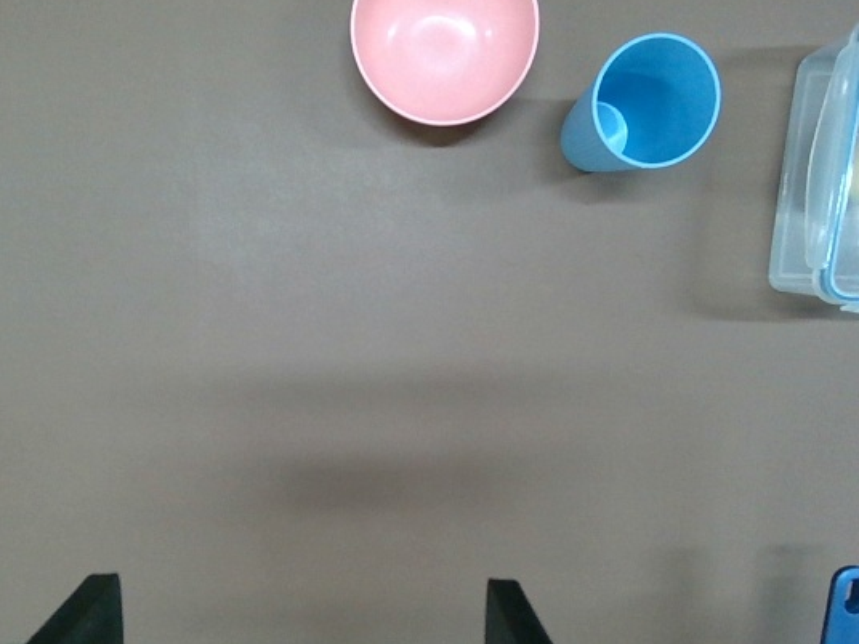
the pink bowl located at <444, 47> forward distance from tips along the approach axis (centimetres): 34
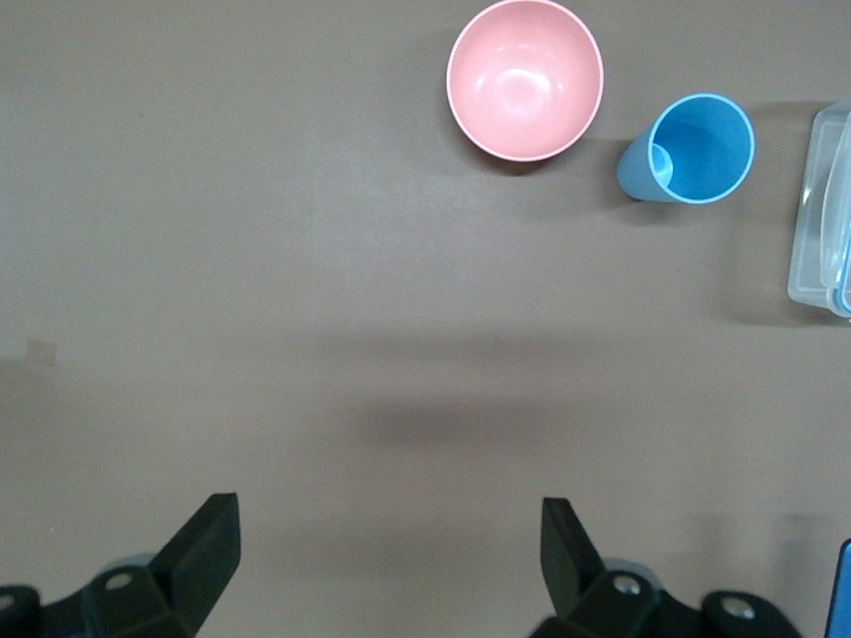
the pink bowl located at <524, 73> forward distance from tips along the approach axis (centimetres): 34
